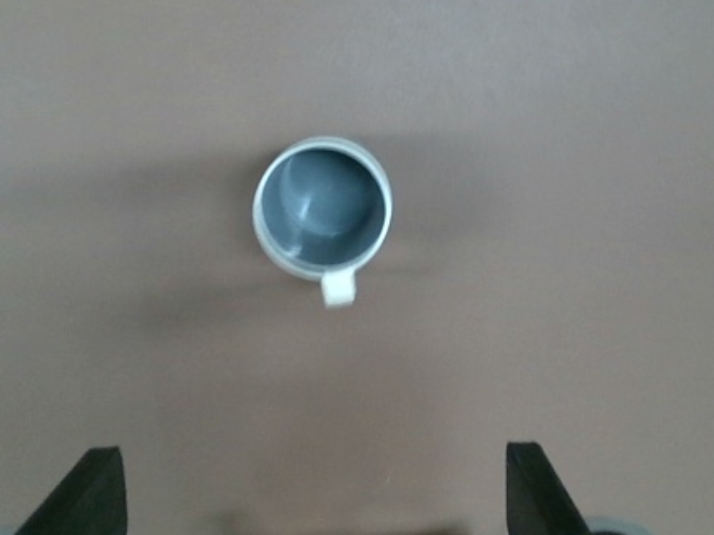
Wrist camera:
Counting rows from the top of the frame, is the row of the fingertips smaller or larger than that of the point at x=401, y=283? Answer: larger
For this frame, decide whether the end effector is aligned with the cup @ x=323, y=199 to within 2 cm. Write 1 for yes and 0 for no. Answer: 0
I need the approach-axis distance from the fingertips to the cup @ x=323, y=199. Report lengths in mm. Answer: 320
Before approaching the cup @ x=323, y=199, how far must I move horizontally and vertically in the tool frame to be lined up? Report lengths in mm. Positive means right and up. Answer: -12, 38
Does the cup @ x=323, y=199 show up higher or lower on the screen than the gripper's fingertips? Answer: higher
